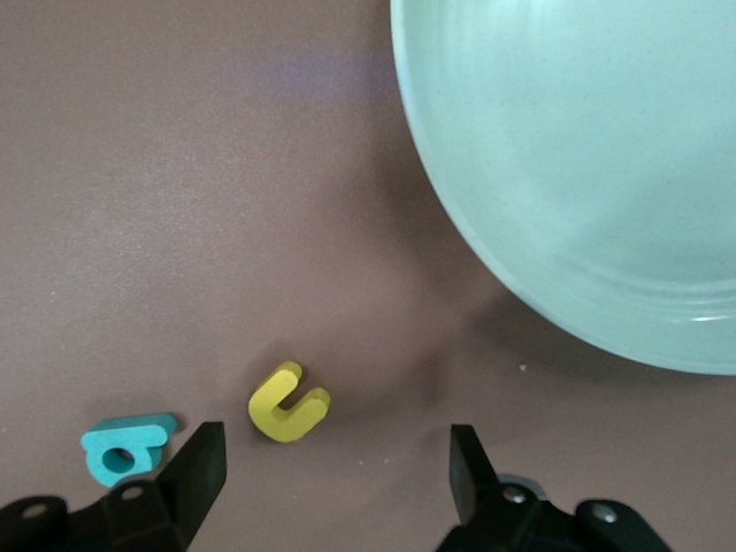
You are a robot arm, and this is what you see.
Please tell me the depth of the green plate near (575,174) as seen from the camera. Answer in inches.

5.4 in

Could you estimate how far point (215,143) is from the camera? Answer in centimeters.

14.3 cm

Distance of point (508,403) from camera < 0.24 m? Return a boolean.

true

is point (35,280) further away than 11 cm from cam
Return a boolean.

true

